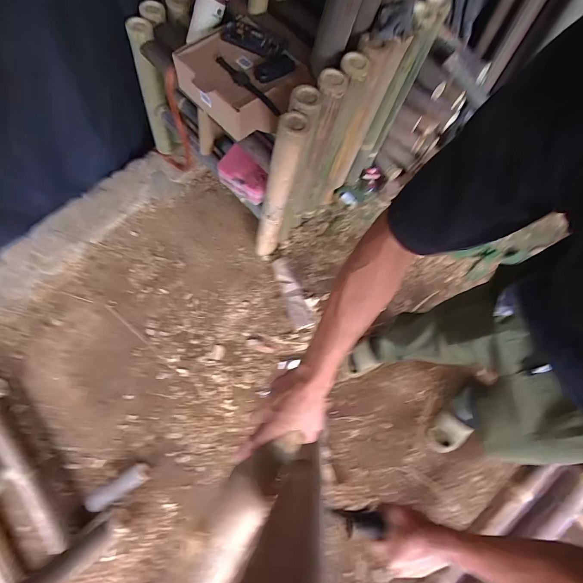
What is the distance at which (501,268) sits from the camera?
624 millimetres

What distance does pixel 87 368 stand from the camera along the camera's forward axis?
4.111 ft

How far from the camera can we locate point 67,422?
120.4cm

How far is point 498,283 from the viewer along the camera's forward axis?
60.1 cm

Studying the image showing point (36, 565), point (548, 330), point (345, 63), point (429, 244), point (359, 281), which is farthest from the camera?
point (36, 565)

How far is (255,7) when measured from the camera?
98.2 centimetres

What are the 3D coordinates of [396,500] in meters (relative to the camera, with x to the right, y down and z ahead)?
(0.332, 0.658, 1.086)

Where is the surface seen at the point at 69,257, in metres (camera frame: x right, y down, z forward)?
(-0.850, -0.129, 1.320)

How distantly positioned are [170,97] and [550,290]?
1.209m

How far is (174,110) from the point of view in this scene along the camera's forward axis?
1214 mm

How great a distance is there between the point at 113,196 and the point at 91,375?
27.45 inches

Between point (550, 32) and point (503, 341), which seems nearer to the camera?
point (503, 341)

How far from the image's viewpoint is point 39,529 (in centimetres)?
108.4

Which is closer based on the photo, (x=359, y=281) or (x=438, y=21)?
(x=359, y=281)

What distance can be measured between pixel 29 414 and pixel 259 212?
104.9 cm

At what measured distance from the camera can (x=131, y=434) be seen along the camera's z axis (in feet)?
3.905

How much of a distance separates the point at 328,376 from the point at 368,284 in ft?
0.454

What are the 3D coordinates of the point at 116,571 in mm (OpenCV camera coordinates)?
(-547, 873, 1075)

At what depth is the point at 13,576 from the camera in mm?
1022

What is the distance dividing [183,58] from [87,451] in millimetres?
1251

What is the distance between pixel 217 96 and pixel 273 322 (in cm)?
73.9

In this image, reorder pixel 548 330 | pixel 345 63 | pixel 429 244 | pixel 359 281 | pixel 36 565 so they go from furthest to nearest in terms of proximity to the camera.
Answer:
pixel 36 565 > pixel 345 63 > pixel 548 330 > pixel 359 281 > pixel 429 244

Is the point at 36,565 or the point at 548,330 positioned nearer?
the point at 548,330
